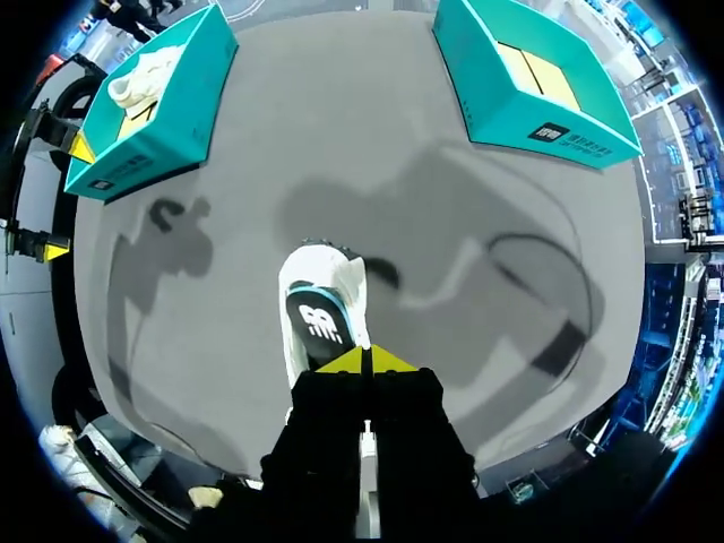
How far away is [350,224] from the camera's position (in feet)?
0.990

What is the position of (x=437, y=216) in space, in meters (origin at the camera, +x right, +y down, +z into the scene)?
(0.092, -0.058, 0.304)

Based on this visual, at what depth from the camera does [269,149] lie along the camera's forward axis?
0.299m

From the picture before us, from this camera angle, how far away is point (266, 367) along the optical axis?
0.977 ft

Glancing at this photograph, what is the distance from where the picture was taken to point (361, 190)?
11.89 inches

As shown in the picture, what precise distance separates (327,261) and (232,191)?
0.211m

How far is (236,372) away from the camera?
11.65 inches

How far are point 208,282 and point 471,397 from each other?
1.424 ft

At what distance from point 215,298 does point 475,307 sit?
37.1cm

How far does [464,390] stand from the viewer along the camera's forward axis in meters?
0.305

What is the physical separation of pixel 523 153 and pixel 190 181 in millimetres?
545

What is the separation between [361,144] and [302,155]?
82 millimetres

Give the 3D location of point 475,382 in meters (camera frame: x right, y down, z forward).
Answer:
(0.165, 0.186, 0.305)

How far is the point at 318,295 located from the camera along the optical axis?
0.647 ft

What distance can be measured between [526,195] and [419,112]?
0.209 m

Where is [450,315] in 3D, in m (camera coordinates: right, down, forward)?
(0.112, 0.073, 0.304)

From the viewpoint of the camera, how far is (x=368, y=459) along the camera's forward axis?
29.8 centimetres

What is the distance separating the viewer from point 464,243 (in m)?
0.305
